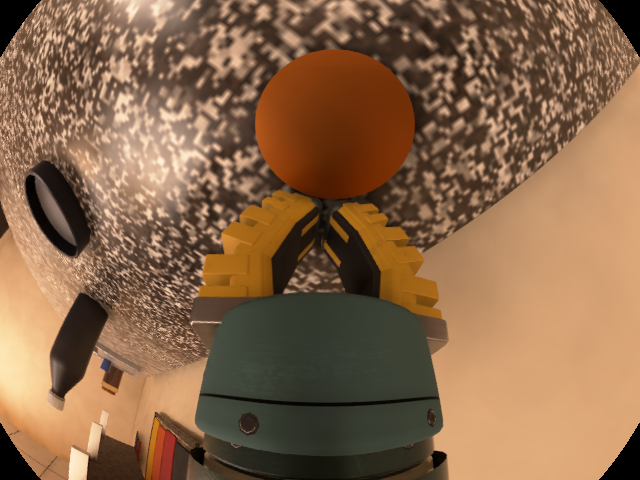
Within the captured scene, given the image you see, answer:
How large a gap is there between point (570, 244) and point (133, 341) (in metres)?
0.873

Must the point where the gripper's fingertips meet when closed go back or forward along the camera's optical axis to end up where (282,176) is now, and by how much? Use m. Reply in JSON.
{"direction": "back", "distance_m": 0.017}

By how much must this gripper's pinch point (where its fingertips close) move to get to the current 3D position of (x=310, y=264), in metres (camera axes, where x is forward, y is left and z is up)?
(0.034, 0.007, -0.022)

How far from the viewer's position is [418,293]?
72 millimetres

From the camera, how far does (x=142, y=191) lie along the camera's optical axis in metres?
0.111

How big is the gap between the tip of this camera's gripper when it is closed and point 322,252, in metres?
0.029

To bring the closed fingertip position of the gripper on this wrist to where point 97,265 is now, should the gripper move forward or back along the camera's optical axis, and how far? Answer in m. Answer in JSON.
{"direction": "forward", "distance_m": 0.049}

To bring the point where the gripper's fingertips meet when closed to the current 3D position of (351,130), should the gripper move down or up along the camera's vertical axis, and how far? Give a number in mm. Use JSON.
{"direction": "up", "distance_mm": 42}

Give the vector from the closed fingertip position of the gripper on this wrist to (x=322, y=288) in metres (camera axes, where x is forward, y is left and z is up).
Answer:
(0.052, -0.001, -0.043)

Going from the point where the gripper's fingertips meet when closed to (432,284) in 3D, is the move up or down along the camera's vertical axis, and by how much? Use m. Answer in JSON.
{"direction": "down", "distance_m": 0.022}

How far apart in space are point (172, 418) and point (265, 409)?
5.653ft

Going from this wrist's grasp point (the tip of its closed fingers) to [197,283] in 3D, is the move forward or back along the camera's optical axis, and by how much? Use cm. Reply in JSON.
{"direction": "forward", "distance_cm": 5.4}

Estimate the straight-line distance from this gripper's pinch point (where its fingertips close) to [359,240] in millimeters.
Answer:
30

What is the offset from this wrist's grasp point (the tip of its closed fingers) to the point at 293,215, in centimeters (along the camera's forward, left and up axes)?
(-2.2, 1.3, 0.6)

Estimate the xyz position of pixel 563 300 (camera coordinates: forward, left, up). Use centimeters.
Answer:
(16.6, -34.3, -8.5)

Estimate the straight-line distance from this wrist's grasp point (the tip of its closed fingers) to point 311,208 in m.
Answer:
0.017

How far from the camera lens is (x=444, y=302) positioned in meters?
0.333

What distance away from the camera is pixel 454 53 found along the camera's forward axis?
2.45 inches

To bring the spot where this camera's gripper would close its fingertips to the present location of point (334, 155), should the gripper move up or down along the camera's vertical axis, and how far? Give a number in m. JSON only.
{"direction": "up", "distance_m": 0.033}

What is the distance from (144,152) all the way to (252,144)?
0.230 ft
